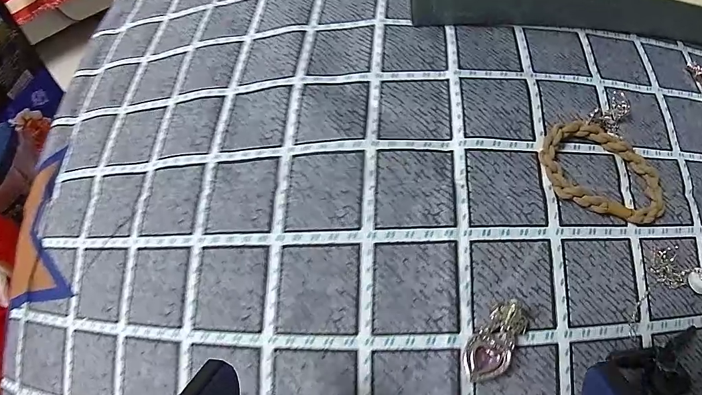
Of the heart pendant and the grid-patterned tablecloth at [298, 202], nearest the camera position is the heart pendant.
The width of the heart pendant is 1.7 cm.
Measured from the camera, the shallow tray is 19.0 cm away.
